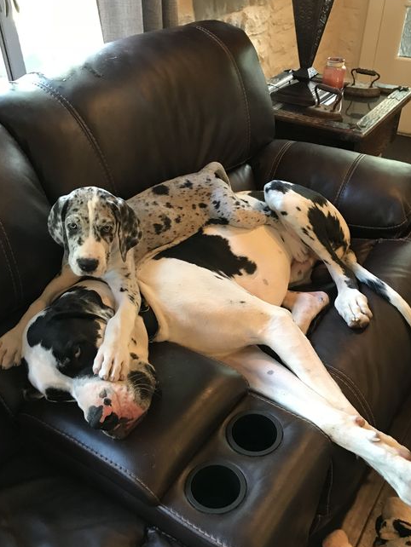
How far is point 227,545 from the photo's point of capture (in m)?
1.05

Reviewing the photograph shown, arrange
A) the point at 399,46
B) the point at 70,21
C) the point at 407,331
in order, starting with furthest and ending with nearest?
the point at 399,46, the point at 70,21, the point at 407,331

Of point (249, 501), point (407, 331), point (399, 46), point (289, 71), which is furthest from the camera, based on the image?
point (399, 46)

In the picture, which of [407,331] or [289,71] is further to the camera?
[289,71]

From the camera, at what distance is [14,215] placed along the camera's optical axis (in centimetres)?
136

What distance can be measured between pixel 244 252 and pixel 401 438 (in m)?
0.86

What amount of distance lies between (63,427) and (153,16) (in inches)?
66.7

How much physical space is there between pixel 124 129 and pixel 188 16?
4.58 ft

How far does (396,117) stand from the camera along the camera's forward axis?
2.70 metres

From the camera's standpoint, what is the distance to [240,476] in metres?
1.17

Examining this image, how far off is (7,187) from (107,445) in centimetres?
68

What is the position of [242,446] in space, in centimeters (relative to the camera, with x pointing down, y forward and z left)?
(43, 136, -9)

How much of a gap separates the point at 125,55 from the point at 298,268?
0.93 metres

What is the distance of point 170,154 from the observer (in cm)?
185

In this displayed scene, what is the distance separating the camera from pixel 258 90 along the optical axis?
2.19 m

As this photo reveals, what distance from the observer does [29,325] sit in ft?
4.30

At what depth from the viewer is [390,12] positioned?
3.94 meters

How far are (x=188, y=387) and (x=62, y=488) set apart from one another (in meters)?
0.40

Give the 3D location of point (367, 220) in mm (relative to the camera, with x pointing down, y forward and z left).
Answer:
(-197, 2033, -601)

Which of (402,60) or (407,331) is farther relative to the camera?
(402,60)

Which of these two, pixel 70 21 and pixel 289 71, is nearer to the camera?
pixel 70 21

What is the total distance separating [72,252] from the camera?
1317mm

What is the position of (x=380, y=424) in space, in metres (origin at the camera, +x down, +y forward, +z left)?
(0.43, 1.53, -0.49)
